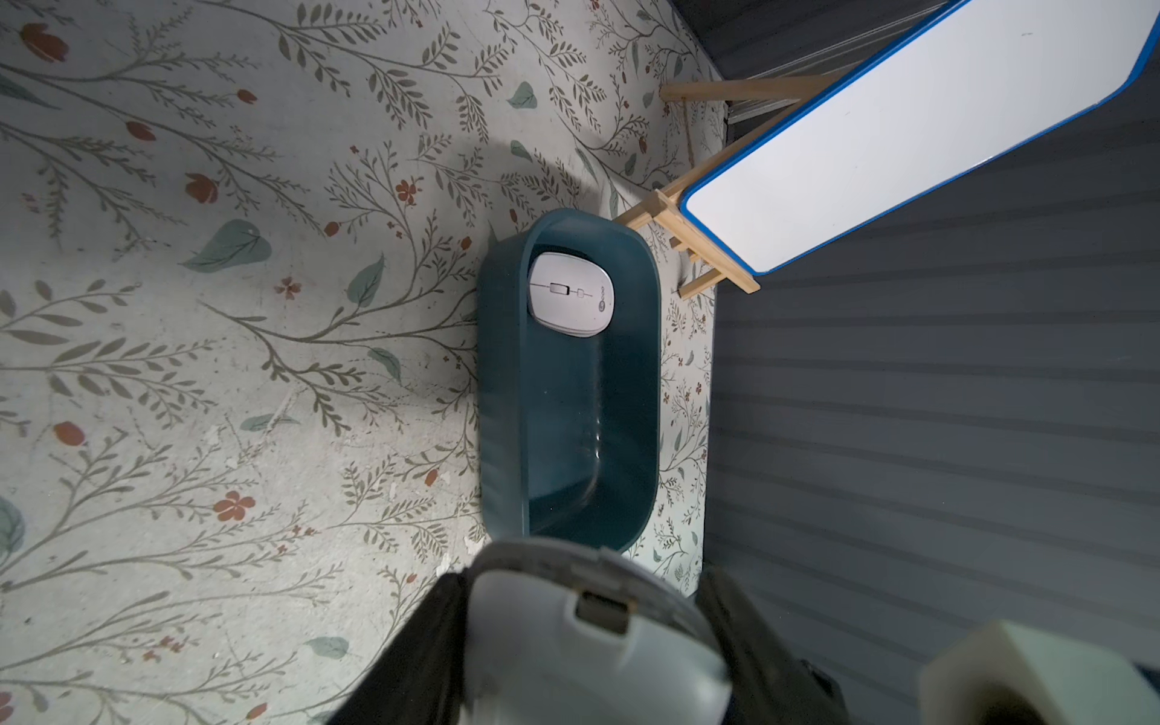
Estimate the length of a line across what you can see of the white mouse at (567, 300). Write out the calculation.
Real size ≈ 5.6 cm
Opposite edges: (558, 330), (582, 258)
Size in the image = √((582 - 558)² + (330 - 258)²) = 76 px
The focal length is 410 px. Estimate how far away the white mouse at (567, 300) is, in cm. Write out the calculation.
Distance from the camera = focal length · real size / size in the image = 410 · 5.6 / 76 = 30.2 cm
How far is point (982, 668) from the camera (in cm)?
8.3
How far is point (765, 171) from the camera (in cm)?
31.8
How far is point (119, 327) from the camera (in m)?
0.16
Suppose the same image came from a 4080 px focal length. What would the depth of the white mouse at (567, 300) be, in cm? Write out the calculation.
Distance from the camera = focal length · real size / size in the image = 4080 · 5.6 / 76 = 300.6 cm
